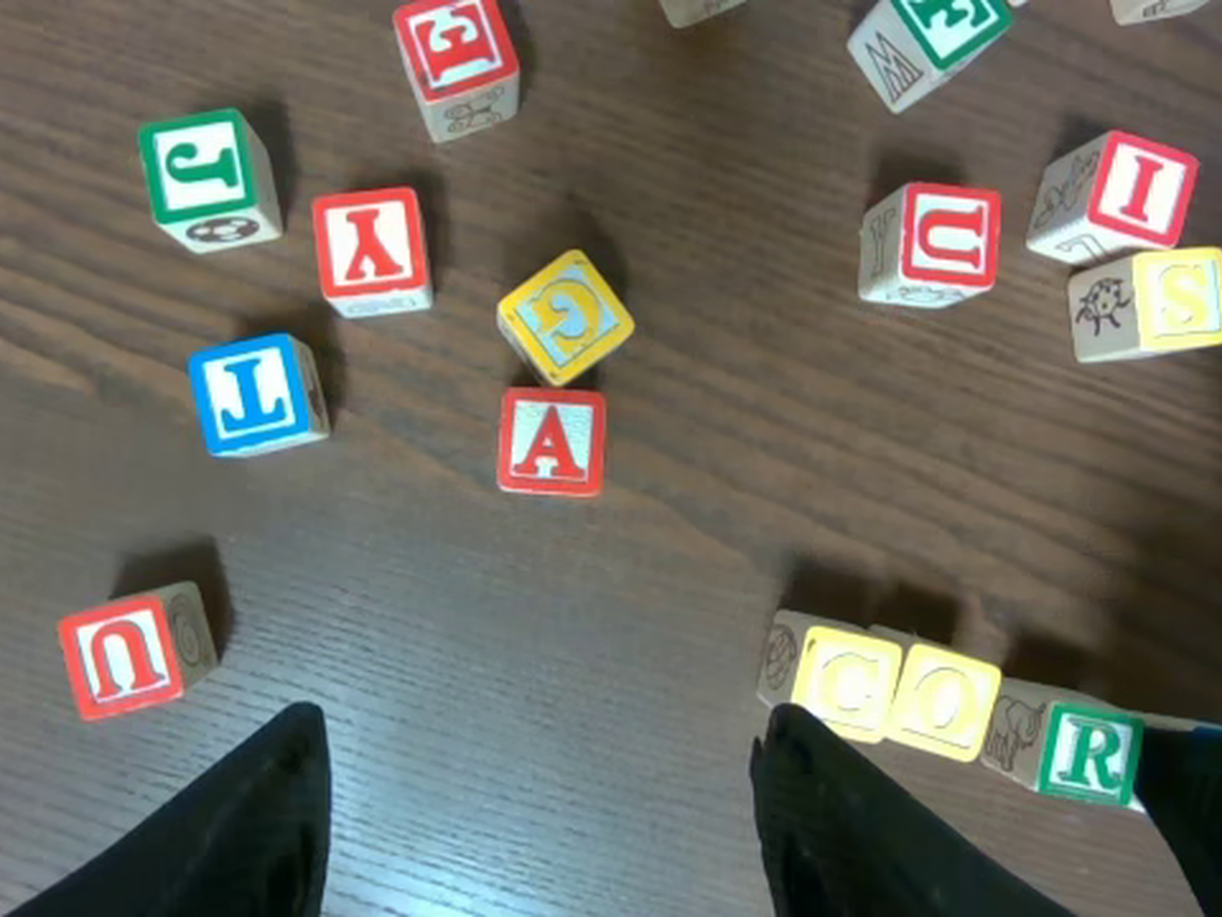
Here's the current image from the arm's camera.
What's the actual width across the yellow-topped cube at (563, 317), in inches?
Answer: about 1.3 inches
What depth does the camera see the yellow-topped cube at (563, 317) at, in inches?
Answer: about 9.5 inches
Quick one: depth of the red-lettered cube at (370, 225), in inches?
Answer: about 9.4 inches
